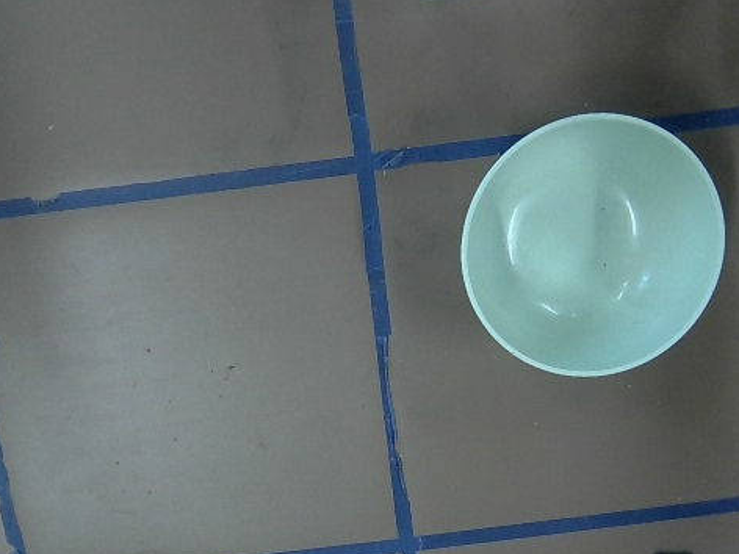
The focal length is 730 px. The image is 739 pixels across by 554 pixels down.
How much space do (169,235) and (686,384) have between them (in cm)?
32.4

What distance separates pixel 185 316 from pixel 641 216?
0.889 ft

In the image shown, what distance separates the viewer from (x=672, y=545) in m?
0.460

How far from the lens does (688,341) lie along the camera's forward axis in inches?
17.30

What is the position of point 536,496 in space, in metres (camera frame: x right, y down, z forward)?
(0.105, 0.139, 0.454)

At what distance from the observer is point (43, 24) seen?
1.338ft

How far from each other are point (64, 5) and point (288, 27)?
0.403 feet

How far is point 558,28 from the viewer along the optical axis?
41.1 cm

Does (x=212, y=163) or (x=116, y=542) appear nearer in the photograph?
(x=212, y=163)

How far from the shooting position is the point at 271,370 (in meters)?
0.439

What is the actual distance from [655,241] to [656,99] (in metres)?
0.081

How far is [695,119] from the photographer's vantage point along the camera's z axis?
41.9 centimetres

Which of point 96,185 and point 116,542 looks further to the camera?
point 116,542

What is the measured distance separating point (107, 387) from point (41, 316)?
57 mm

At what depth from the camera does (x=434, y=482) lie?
45.2 cm

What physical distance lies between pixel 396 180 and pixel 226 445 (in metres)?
0.192

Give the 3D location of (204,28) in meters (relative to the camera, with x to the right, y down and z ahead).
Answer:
(-0.091, -0.137, 0.409)

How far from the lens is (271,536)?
457mm

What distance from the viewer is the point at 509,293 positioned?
421mm

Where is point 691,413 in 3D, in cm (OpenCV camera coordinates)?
(19.9, 8.5, 44.6)
